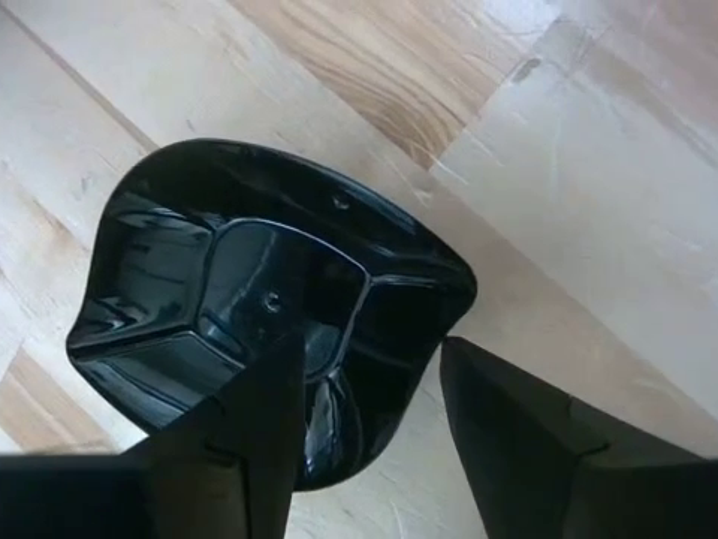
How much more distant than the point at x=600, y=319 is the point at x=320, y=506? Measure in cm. 3.1cm
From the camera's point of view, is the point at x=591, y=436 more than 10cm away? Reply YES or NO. NO
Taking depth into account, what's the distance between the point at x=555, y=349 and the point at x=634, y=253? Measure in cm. 2.8cm
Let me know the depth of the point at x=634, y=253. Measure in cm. 11.3cm
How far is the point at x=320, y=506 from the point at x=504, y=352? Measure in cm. 7.5cm
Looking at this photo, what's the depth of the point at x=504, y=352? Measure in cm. 12.4cm
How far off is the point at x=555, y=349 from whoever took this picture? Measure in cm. 12.1cm
